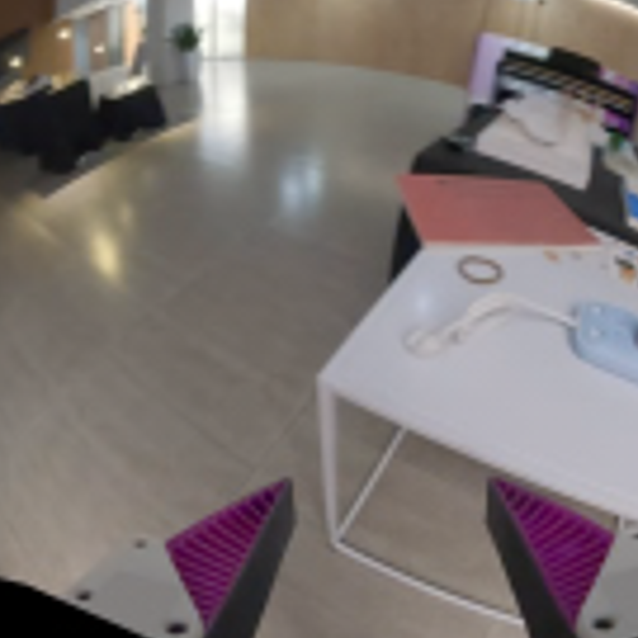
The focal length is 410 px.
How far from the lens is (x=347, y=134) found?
3395 millimetres

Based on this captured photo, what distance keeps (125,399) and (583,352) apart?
1.546 meters

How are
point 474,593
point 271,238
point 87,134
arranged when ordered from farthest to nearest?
point 87,134
point 271,238
point 474,593

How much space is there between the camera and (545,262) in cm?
63.6

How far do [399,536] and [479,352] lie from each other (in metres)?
0.910

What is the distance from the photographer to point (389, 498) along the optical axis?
4.049 ft

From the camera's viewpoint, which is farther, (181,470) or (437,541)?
(181,470)

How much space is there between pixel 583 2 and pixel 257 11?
5158mm

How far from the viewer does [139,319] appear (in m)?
1.793

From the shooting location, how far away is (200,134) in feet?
11.373

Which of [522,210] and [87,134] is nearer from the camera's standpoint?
[522,210]

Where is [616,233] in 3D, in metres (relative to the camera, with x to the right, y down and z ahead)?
(0.714, -0.218, 0.803)

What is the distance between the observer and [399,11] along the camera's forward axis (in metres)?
4.622

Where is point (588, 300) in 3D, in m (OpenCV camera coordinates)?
(0.396, -0.031, 0.521)

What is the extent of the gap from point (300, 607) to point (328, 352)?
3.204 ft

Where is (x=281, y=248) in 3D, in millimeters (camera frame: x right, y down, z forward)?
(-205, -370, 2151)

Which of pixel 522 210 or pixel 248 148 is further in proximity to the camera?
pixel 248 148

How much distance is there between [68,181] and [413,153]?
117.53 inches

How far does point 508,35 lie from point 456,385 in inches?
224.92

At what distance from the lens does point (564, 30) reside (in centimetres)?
357.8

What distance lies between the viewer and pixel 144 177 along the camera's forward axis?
2856 mm

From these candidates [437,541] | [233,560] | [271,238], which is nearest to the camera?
[233,560]

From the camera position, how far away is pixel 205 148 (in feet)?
10.484
